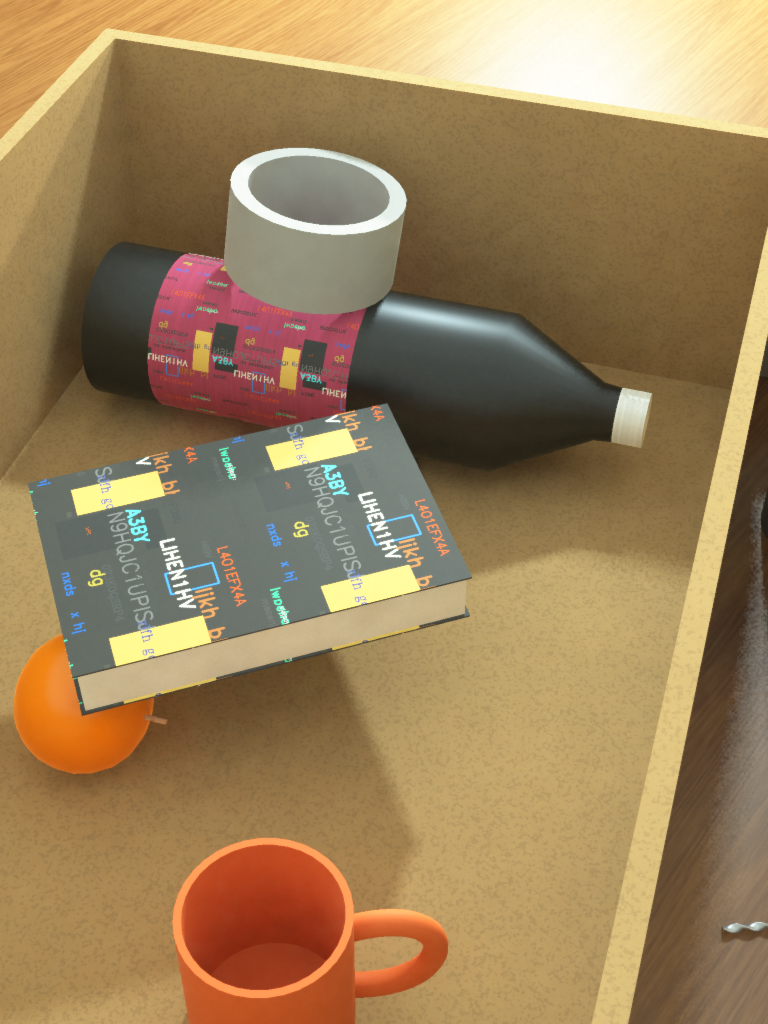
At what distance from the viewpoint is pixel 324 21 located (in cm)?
125.1

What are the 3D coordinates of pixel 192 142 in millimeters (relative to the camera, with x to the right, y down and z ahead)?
(-114, -219, 897)

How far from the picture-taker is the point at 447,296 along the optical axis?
91.7 centimetres

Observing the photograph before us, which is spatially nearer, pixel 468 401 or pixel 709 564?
pixel 709 564

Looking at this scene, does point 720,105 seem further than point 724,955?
Yes

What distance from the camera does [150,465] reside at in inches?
27.91

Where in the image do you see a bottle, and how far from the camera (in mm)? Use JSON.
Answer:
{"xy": [345, 362], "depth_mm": 803}

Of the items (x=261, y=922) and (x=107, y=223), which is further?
(x=107, y=223)

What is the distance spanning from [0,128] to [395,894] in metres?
0.714

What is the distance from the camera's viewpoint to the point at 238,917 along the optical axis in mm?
611

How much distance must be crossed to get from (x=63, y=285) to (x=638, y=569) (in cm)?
36.3

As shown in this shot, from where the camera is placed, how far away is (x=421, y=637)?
2.489 feet

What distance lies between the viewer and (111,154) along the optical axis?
892 mm

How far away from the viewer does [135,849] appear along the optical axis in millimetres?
668

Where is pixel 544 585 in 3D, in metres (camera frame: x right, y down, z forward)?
(0.083, 0.038, 0.785)

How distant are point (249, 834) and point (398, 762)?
78 millimetres

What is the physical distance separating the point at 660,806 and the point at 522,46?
0.874 m

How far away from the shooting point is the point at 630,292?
0.876m
